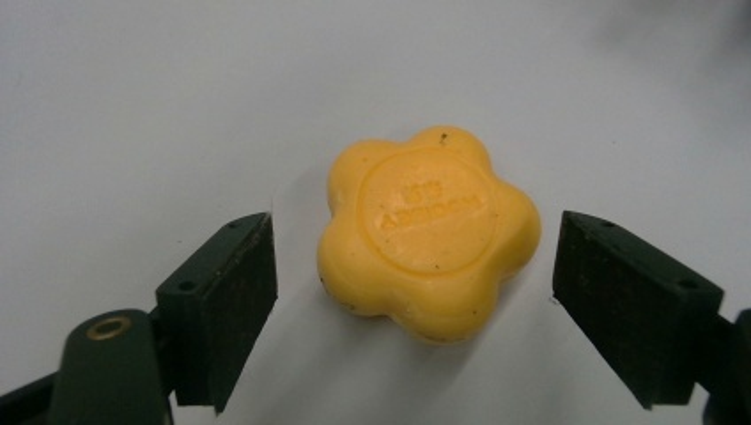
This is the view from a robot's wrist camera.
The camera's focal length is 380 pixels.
The width of the flower-shaped yellow soap is 5.5 centimeters.
The distance from the camera to the flower-shaped yellow soap is 10.0 centimeters.
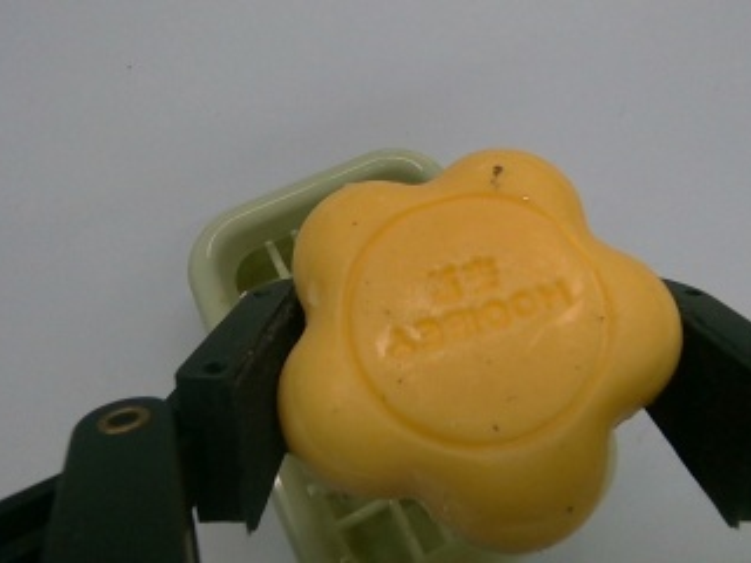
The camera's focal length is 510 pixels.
The distance from the camera to the flower-shaped yellow soap is 6.6 centimeters.
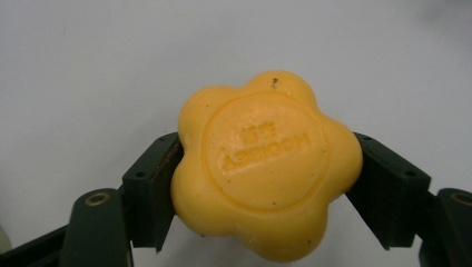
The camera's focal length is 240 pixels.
The distance from the camera to the flower-shaped yellow soap is 6.6 centimeters.
